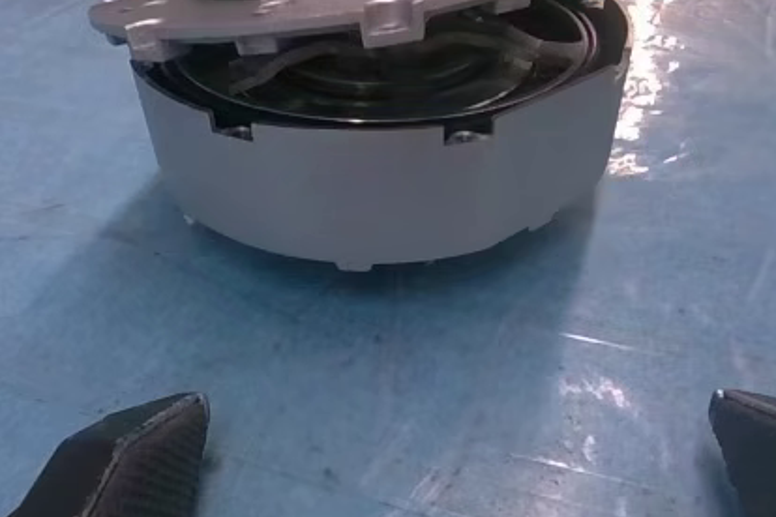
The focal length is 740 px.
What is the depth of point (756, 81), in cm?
19.7
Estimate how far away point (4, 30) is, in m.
0.233
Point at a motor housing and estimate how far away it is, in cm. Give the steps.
Pixel: (375, 178)
Opposite edges: (135, 83), (623, 83)
Apparent size = 623 - 135 = 488 px
True size ≈ 7.8 cm
Depth = focal length · true size / apparent size = 740 · 7.8 / 488 = 11.8 cm
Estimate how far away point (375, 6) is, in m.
0.092
